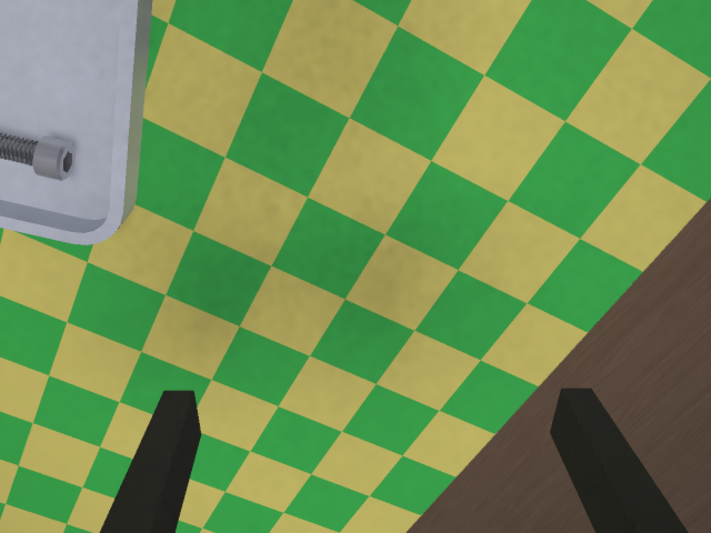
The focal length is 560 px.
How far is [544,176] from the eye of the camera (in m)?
0.228

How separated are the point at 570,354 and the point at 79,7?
41.31 inches

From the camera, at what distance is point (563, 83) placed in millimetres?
211

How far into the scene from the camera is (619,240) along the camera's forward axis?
243mm

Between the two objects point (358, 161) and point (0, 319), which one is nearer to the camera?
point (358, 161)

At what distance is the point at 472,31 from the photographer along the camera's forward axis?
20.2 cm

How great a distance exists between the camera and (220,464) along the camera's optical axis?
30.7 cm

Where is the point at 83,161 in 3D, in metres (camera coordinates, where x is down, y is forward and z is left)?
(-0.042, 0.220, 0.108)

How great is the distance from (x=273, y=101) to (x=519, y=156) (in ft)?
0.322

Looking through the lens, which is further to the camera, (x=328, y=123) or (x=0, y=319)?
(x=0, y=319)

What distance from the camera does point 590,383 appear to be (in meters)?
1.112

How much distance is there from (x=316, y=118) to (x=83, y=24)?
89 mm

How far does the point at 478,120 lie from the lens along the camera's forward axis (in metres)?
0.217

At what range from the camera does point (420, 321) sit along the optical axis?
0.859ft

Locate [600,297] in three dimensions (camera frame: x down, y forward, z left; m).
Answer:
(0.014, 0.256, -0.109)

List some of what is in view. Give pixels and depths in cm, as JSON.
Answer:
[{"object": "tray", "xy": [22, 96], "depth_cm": 20.7}]

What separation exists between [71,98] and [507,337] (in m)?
0.211
